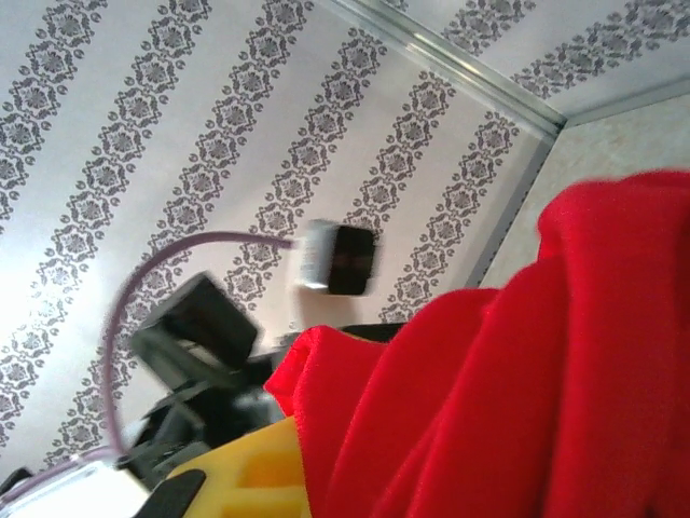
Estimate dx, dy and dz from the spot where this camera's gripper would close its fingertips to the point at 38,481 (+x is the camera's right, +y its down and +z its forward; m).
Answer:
(-0.261, 0.149, 0.262)

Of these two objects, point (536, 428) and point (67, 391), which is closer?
point (536, 428)

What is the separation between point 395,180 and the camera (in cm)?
72.4

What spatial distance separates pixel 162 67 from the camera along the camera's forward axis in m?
0.654

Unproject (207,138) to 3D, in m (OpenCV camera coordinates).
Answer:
(-0.221, -0.200, 0.678)

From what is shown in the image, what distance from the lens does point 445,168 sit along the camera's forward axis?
732 millimetres

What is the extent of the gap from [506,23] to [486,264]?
1.177 feet

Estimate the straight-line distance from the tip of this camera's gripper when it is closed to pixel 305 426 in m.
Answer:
0.020

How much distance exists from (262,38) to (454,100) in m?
0.330

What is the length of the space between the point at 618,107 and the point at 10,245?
0.921m

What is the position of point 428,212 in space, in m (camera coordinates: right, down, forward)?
(0.145, -0.090, 0.739)

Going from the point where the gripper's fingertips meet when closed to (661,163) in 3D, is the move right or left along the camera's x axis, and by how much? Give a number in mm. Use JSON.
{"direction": "right", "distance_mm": 331}

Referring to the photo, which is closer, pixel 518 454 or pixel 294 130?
pixel 518 454

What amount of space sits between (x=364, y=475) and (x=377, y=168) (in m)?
0.686

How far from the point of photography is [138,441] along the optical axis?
12.40 inches

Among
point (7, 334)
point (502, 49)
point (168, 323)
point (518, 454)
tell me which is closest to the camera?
point (518, 454)

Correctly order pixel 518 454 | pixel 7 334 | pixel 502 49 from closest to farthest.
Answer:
pixel 518 454
pixel 502 49
pixel 7 334

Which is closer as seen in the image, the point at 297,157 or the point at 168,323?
the point at 168,323

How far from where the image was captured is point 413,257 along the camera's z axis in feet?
2.450

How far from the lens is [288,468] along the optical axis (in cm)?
7.1

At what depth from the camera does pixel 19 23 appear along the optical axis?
2.034 ft

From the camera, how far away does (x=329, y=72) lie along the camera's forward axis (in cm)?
68.6

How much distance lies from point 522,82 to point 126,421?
86.4cm

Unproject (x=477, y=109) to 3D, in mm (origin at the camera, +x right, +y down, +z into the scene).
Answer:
(226, -264, 724)

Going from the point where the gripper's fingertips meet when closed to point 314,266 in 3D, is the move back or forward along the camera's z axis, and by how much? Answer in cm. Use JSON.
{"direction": "forward", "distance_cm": 15.0}

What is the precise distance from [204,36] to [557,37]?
510 mm

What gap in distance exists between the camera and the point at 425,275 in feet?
2.472
